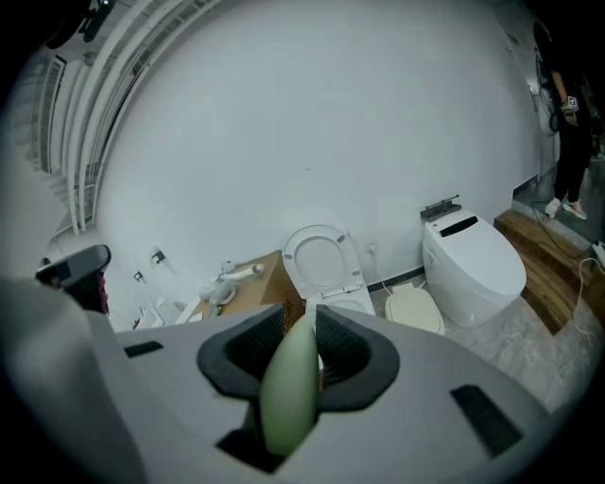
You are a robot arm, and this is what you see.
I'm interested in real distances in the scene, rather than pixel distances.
measured distance the spot at (222, 116) to the spot at (410, 267): 1.64 metres
distance between the spot at (206, 240) and the spot at (257, 113): 0.95 metres
camera range gap the spot at (410, 267) over the spot at (269, 143): 0.24 metres
